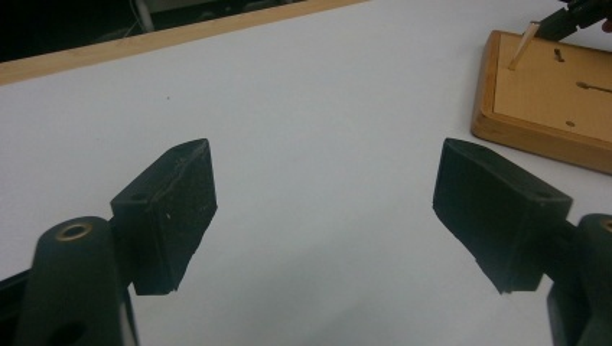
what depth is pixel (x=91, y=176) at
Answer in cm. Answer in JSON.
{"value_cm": 21}
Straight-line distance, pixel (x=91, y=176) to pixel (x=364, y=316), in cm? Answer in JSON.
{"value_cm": 19}
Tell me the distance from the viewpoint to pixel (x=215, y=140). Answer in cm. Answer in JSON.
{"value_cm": 23}
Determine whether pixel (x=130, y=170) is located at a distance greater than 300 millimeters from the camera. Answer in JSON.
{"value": false}
